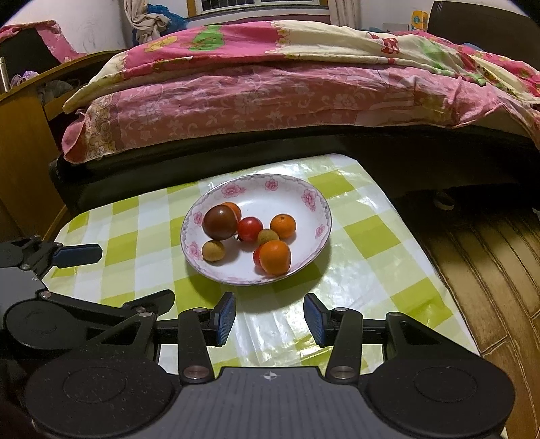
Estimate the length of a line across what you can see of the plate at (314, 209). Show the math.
Actual size ~ 17.7 cm
Opposite edges: (180, 235), (332, 224)
Apparent size = sqrt((332 - 180)**2 + (235 - 224)**2) = 152 px
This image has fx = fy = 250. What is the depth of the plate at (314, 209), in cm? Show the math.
Distance from the camera = focal length * actual size / apparent size = 250 * 17.7 / 152 = 29.1 cm
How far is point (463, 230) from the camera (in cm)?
63.2
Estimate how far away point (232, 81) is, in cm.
33.8
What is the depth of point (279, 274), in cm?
23.6
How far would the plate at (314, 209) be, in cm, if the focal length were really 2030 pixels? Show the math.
Distance from the camera = focal length * actual size / apparent size = 2030 * 17.7 / 152 = 236.4 cm
